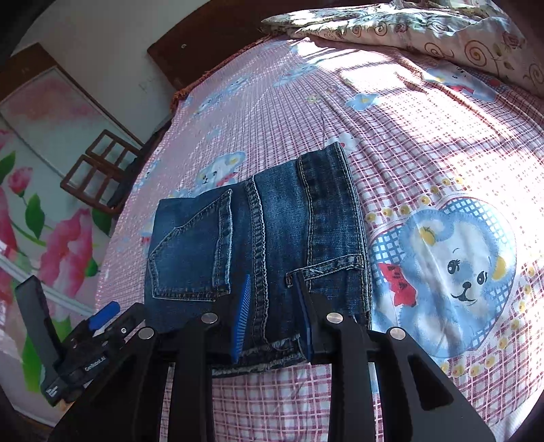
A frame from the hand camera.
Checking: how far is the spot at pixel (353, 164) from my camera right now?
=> approx. 22.1 cm
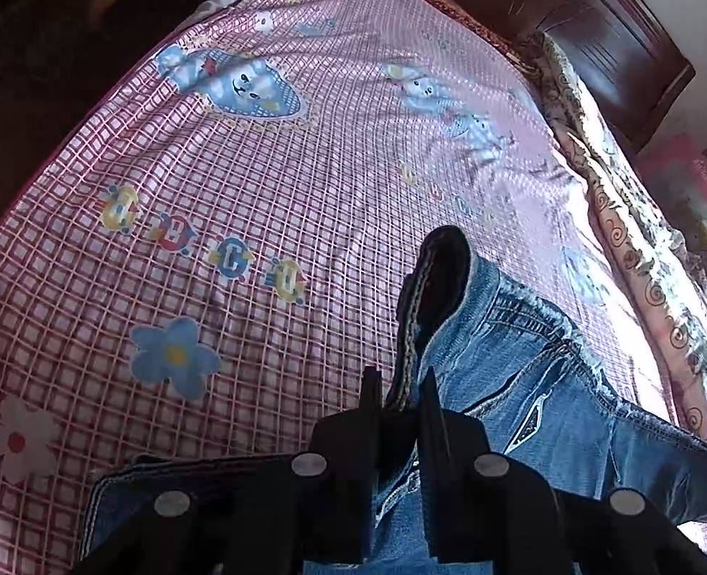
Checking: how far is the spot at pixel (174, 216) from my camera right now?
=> approx. 28.9 cm
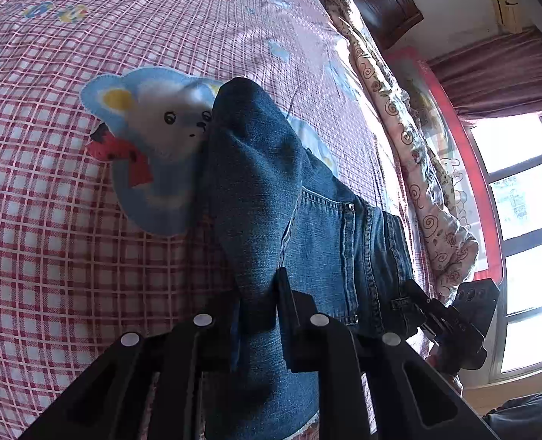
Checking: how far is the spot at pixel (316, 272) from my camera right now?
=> approx. 18.3 cm
